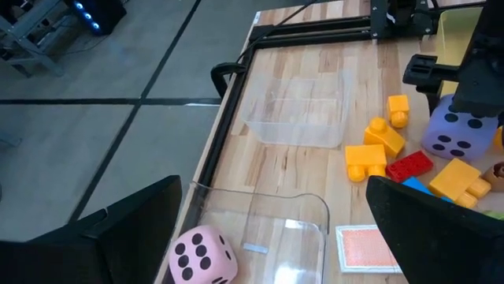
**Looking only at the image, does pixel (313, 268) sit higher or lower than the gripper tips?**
Lower.

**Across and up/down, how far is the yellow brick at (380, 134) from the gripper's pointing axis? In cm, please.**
Right 21.0 centimetres, then down 7.9 centimetres.

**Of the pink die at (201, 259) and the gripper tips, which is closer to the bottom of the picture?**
The pink die at (201, 259).

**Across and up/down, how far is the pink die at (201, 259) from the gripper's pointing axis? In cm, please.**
Left 8.4 centimetres, then down 22.2 centimetres.

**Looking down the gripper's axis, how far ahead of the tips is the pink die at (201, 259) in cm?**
Approximately 18.6 centimetres.

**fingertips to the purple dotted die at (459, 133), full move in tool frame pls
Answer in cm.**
Right 28.7 centimetres, then down 5.5 centimetres, then forward 25.3 centimetres.

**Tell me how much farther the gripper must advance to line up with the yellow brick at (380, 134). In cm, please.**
Approximately 32.6 centimetres.

